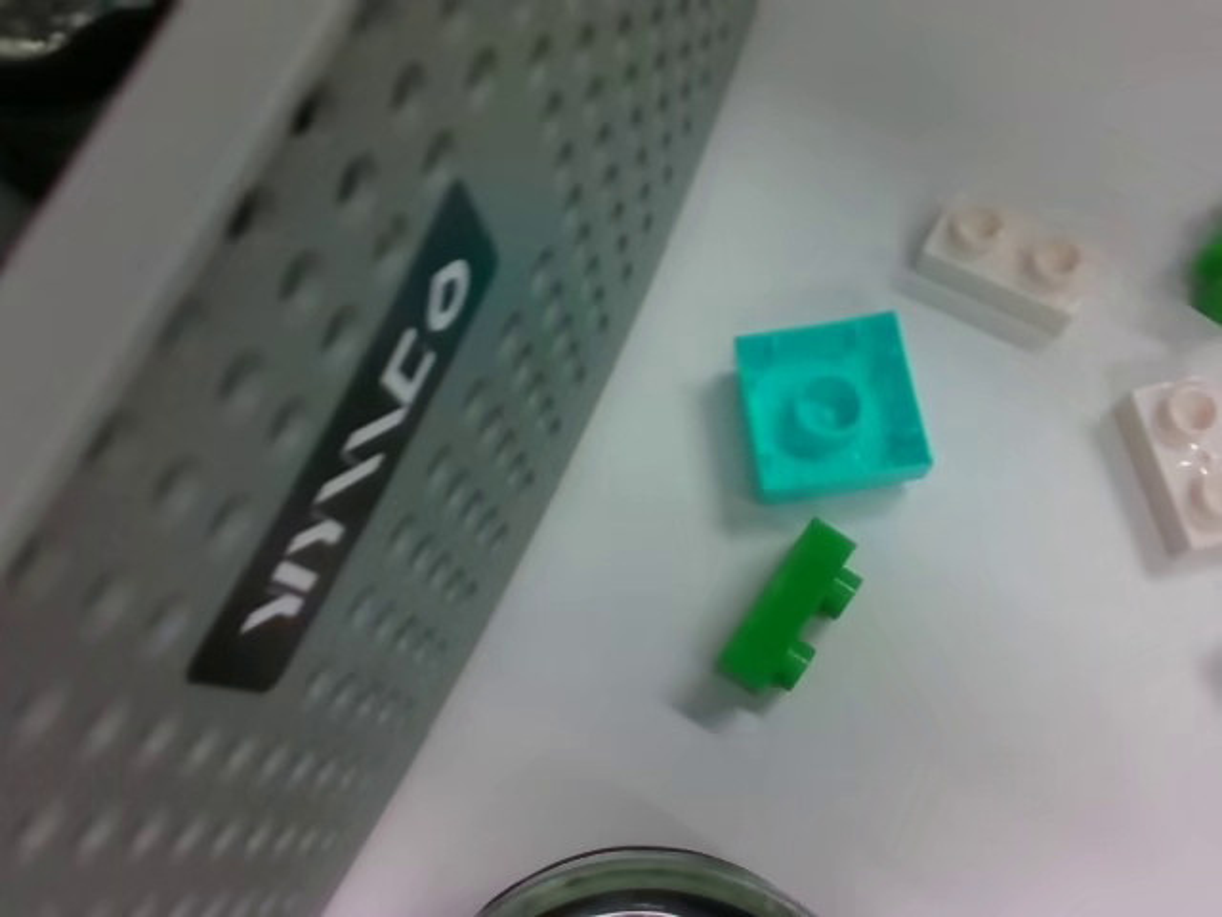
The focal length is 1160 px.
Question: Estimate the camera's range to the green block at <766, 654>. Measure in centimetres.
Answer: 19.9 centimetres.

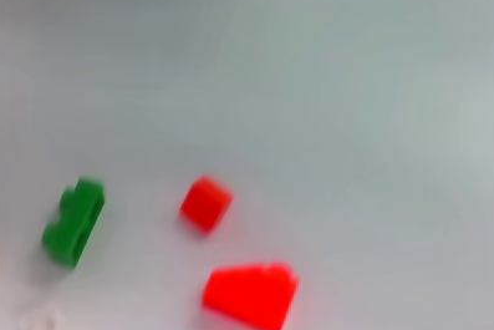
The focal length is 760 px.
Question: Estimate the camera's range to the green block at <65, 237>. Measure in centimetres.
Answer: 28.4 centimetres.

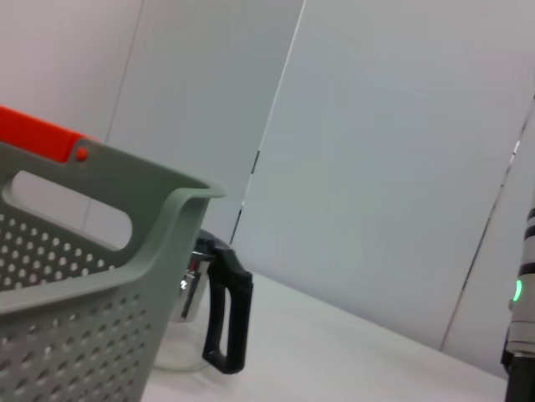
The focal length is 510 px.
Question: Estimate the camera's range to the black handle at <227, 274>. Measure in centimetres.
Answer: 45.7 centimetres.

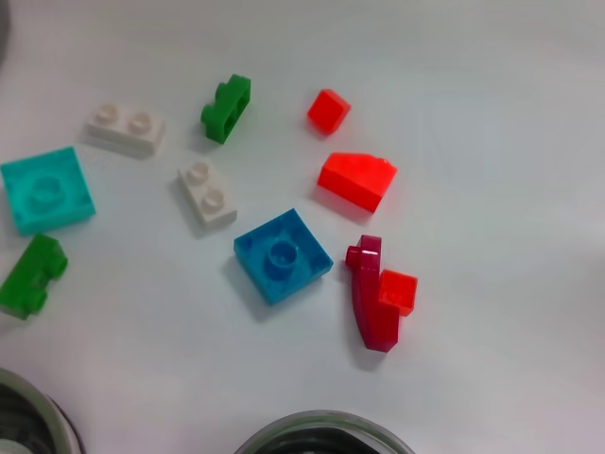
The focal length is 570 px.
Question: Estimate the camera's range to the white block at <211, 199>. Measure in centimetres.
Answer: 25.5 centimetres.

